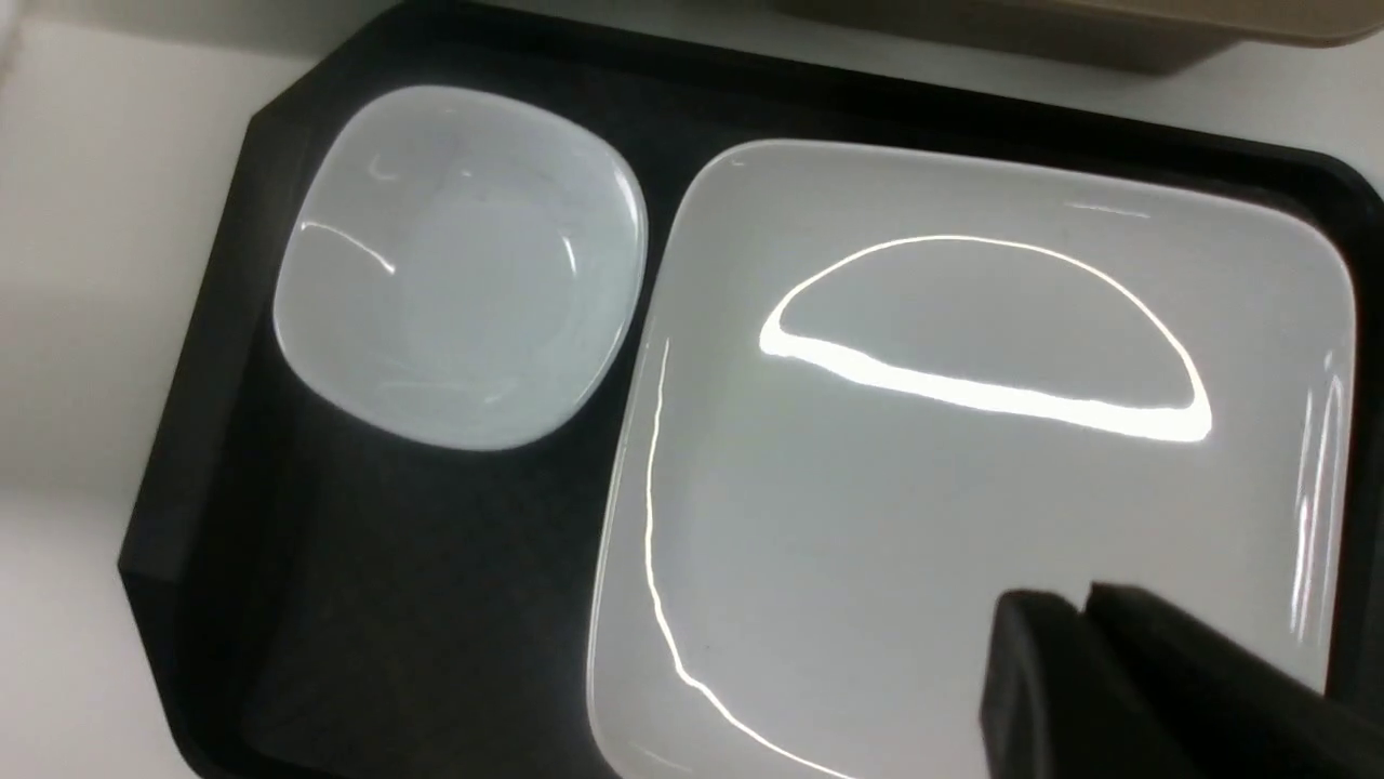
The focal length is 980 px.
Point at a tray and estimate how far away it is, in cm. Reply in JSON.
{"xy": [358, 566], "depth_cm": 36.4}
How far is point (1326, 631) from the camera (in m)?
0.334
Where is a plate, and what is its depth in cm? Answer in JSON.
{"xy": [997, 374], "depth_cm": 35.7}
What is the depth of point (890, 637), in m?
0.345
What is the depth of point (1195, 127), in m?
0.374
